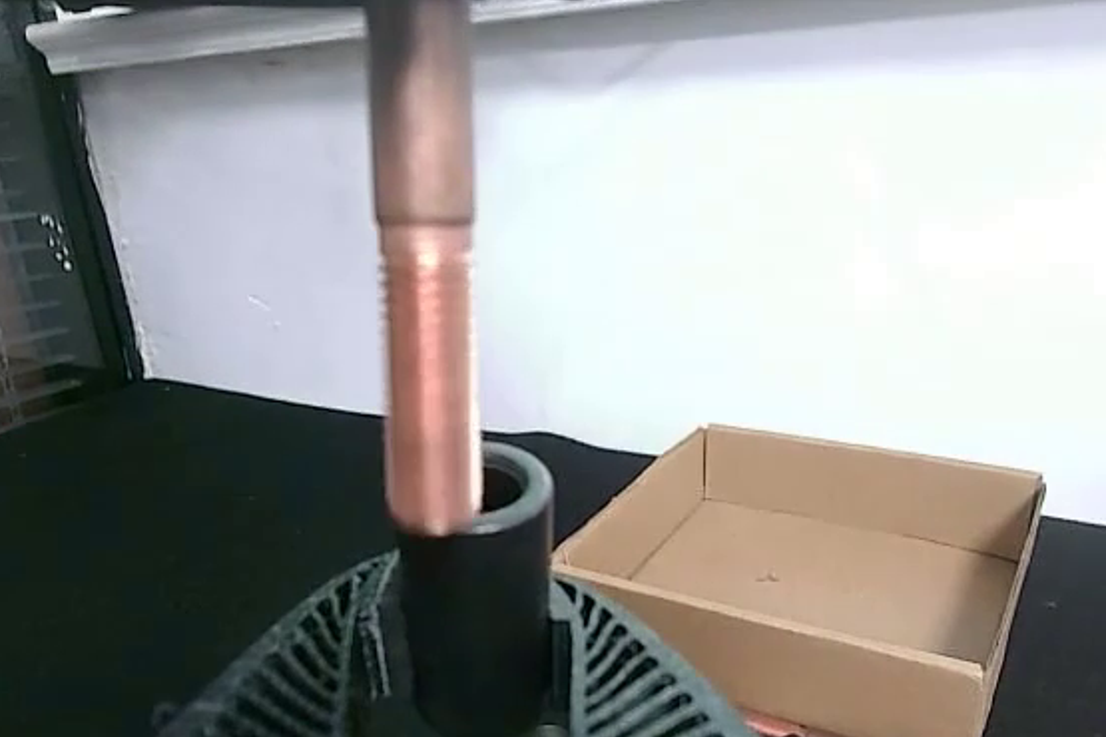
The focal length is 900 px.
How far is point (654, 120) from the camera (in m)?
0.458
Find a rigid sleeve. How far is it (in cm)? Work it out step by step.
Position in the image: (473, 604)
Opposite edges: (399, 593), (549, 593)
Span in the image = 549 - 399 = 150 px
Real span ≈ 1.9 cm
Distance = focal length · real span / span in the image = 900 · 1.9 / 150 = 11.4 cm
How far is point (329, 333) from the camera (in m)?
0.636
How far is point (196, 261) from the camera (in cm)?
68.1
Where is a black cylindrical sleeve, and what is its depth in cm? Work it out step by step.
Position in the image: (473, 654)
Opposite edges: (399, 592), (548, 594)
Span in the image = √((548 - 399)² + (594 - 592)²) = 149 px
Real span ≈ 1.9 cm
Distance = focal length · real span / span in the image = 900 · 1.9 / 149 = 11.5 cm
